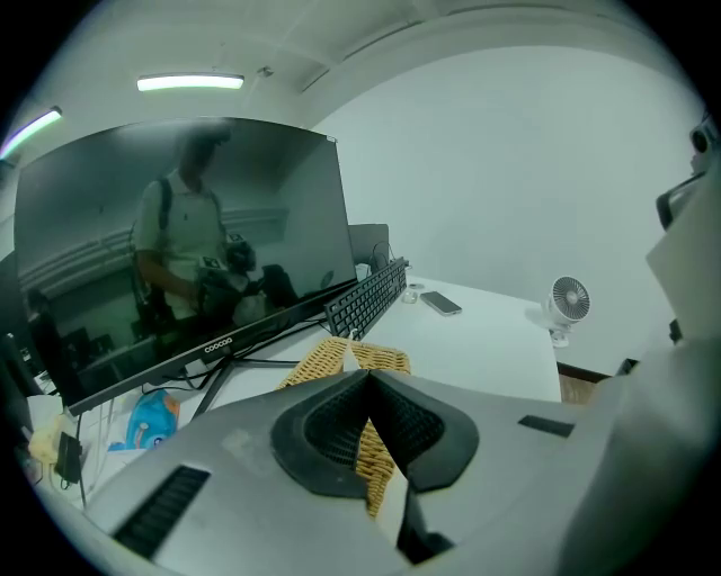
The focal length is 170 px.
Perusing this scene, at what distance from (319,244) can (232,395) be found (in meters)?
0.32

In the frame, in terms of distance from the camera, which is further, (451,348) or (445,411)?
(451,348)

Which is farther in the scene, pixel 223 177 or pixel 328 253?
pixel 328 253

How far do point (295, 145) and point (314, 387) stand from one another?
0.38 m

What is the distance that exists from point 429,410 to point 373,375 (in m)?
0.05

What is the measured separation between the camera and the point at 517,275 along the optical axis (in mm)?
512

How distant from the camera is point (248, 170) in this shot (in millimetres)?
204

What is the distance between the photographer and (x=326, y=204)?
1.055 ft

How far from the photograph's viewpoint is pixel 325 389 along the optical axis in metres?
0.07

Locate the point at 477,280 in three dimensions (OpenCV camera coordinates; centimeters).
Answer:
(47.0, -2.6, 62.6)

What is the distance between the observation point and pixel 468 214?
58.2 centimetres

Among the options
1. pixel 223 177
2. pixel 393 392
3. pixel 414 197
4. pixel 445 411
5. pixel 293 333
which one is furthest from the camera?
pixel 414 197

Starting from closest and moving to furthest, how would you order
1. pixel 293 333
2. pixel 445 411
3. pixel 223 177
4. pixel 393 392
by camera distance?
pixel 445 411 → pixel 393 392 → pixel 223 177 → pixel 293 333

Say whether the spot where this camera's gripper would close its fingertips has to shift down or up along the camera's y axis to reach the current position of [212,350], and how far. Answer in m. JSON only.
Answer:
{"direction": "down", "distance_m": 0.039}

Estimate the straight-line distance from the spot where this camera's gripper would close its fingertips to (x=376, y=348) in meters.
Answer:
0.11

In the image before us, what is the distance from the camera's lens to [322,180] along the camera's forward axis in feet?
1.01

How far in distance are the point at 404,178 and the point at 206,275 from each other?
0.83 m

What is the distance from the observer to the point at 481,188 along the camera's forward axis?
0.52 m

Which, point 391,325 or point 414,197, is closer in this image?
point 391,325

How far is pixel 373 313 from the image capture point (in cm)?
42.6

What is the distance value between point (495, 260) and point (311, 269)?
2.169 ft

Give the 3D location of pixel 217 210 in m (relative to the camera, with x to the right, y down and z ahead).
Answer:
(-0.204, -0.107, 0.184)

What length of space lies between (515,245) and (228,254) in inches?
32.10

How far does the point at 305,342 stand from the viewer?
1.233ft

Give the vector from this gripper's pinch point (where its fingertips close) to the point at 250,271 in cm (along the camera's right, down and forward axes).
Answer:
(-17.9, -7.7, 12.1)

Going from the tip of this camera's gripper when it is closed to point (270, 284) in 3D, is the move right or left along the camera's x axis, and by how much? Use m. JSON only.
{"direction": "left", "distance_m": 0.158}

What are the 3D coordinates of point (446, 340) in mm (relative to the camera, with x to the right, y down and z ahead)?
(190, 122, 356)
